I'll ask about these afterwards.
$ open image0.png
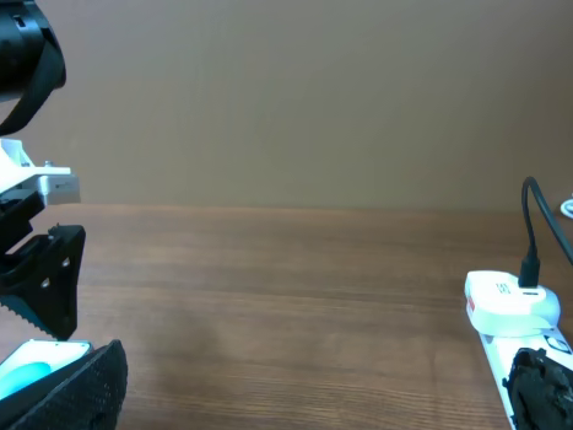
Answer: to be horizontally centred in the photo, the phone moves right.
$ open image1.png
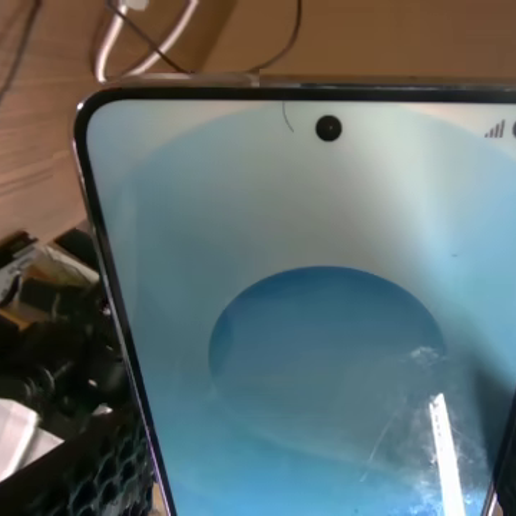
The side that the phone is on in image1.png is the right.
